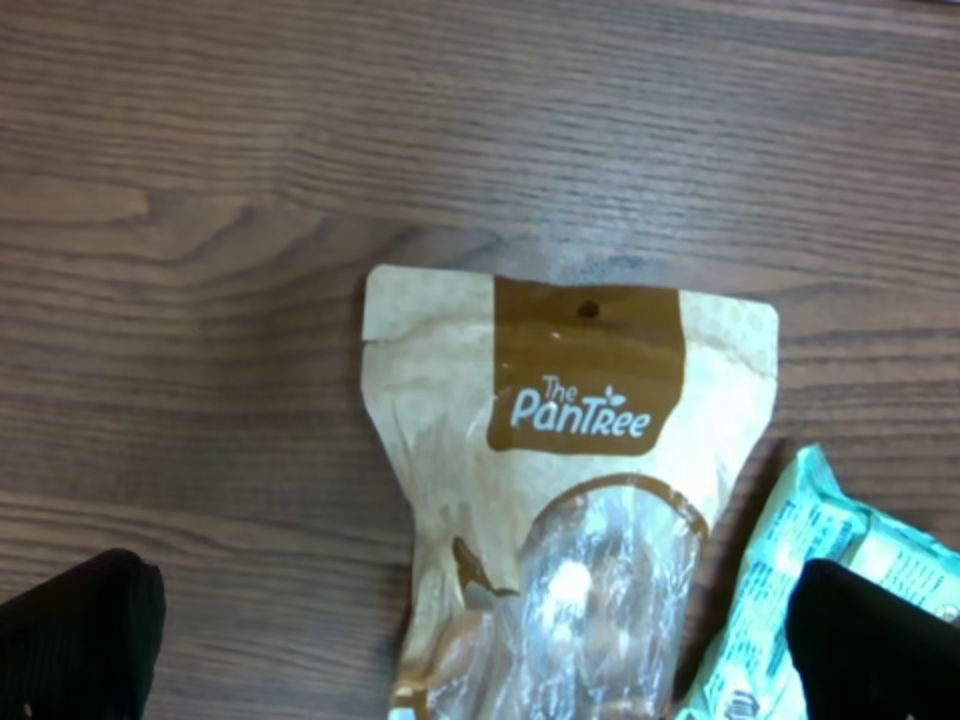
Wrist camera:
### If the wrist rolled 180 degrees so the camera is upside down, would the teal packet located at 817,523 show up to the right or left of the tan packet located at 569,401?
left

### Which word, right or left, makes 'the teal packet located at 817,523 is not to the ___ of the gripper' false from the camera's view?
right

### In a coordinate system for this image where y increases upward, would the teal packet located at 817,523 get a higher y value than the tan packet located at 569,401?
no

